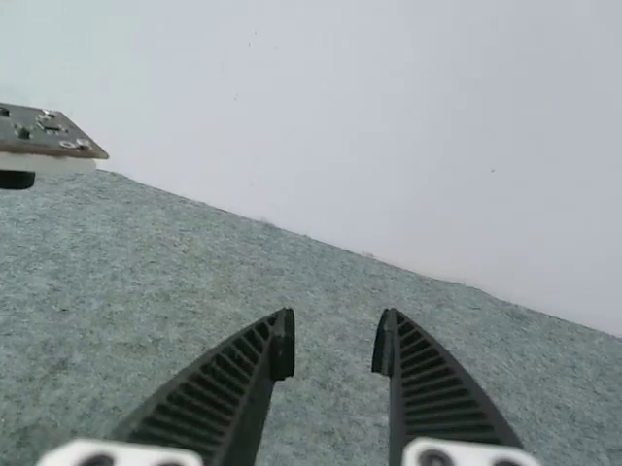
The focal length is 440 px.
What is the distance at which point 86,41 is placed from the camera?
1.488 ft

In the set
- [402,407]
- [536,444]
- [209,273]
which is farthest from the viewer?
[209,273]

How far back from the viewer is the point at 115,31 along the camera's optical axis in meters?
0.442

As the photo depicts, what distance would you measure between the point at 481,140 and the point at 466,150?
0.65 inches

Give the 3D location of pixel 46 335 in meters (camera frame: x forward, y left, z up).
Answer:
(0.275, 0.171, -0.064)

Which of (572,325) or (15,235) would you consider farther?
(572,325)

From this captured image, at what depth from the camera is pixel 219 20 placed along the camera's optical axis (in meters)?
0.416

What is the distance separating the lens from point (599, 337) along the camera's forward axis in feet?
1.495

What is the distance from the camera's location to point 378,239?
0.489 m

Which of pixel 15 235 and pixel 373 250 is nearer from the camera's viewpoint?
pixel 15 235

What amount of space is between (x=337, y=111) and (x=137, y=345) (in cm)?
27.6

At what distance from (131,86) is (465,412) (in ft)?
1.582

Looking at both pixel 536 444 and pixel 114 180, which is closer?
pixel 536 444

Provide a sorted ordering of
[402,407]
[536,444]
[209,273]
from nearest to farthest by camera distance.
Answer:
[402,407], [536,444], [209,273]

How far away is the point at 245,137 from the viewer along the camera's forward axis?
1.528 ft

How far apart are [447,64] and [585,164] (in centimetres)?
15.8

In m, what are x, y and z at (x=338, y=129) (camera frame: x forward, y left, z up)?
(0.439, -0.020, 0.105)

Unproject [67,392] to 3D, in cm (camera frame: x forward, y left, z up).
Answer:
(24.6, 14.1, -8.9)

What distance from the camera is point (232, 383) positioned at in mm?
96

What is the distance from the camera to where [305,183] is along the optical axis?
0.476 m

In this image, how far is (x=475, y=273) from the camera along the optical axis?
485mm

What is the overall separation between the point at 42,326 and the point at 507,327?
15.47 inches

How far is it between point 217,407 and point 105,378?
20.7 cm
